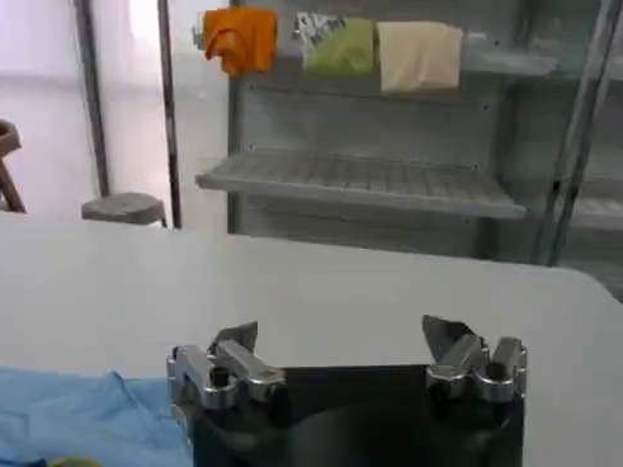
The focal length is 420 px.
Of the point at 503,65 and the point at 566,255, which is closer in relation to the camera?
the point at 503,65

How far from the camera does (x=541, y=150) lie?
52.16 inches

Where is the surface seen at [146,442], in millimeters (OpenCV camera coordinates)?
(-114, 144, 292)

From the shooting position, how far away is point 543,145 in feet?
4.348

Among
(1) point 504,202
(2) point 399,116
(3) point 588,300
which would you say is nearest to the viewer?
(3) point 588,300

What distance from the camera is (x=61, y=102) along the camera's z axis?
73.61 inches

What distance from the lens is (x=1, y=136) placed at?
4.993 feet

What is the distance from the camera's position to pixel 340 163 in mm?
1389

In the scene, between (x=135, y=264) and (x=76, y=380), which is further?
(x=135, y=264)

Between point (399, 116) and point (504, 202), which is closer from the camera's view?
point (504, 202)

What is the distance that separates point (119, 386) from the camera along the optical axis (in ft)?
1.123

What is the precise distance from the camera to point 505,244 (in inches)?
56.26

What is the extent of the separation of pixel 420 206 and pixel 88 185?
62.88 inches

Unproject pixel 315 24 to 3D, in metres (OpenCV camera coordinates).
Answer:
(0.010, -0.501, 1.018)

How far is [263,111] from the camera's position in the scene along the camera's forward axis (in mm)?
1468

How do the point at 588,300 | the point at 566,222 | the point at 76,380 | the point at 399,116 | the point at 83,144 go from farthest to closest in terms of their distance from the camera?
the point at 83,144 → the point at 399,116 → the point at 566,222 → the point at 588,300 → the point at 76,380

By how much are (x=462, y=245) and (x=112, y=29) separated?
1591 millimetres

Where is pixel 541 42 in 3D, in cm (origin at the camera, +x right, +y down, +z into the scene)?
(69.0, -57.2, 122.6)

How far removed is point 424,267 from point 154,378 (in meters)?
0.370

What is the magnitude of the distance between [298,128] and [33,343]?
1.193 m

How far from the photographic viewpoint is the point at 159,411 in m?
0.318

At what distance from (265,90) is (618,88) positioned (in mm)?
1117

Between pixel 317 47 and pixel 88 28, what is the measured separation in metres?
1.193
